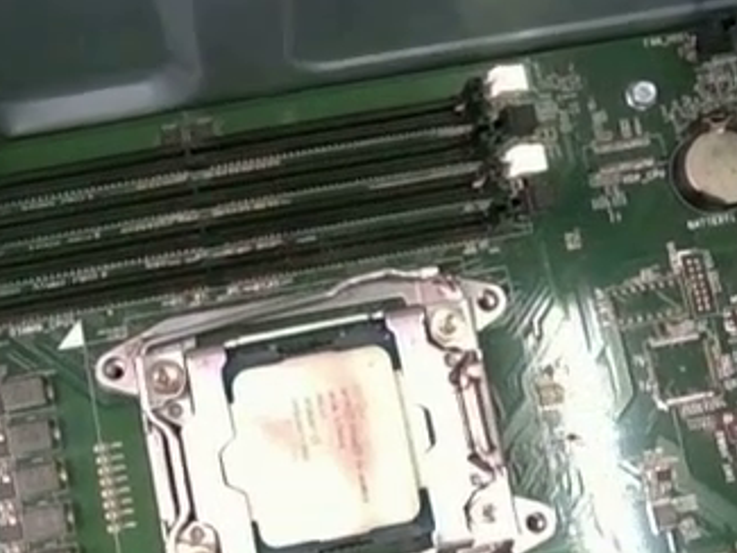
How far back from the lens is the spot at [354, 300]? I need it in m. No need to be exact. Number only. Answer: 0.22
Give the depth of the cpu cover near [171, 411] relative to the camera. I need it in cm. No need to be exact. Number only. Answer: 21
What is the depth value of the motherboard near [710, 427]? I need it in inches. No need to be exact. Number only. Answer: 9
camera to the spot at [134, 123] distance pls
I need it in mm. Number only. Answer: 229
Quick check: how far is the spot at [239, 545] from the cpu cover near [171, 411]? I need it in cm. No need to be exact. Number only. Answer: 4
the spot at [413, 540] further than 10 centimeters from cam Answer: Yes
